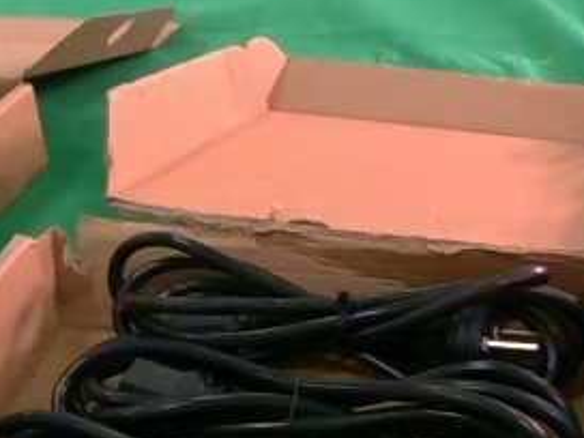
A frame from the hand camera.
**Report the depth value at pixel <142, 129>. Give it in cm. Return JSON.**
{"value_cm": 43.4}

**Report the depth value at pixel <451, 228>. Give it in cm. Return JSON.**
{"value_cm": 40.5}

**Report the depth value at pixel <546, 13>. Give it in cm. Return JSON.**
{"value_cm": 62.3}

